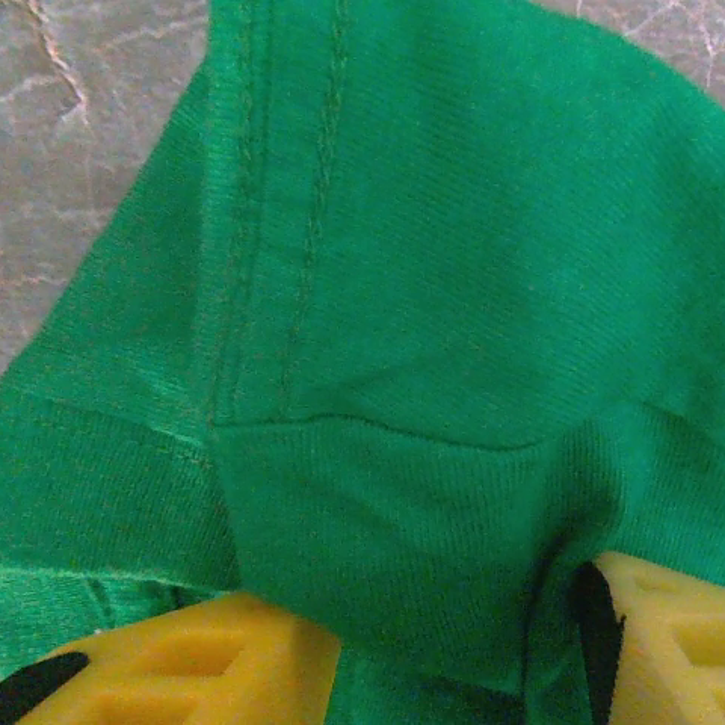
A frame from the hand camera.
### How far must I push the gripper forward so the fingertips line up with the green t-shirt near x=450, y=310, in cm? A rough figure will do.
1 cm

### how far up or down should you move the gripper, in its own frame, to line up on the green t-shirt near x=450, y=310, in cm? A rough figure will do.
4 cm up

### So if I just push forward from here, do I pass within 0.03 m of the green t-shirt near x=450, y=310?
No

